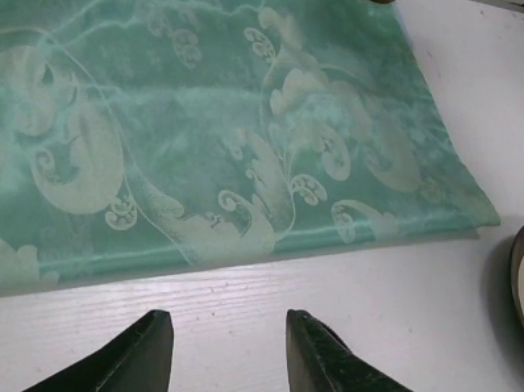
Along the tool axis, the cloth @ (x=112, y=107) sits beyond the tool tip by 28.8 centimeters.
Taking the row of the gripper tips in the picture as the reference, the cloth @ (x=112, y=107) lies above it.
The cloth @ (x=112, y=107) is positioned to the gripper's left.
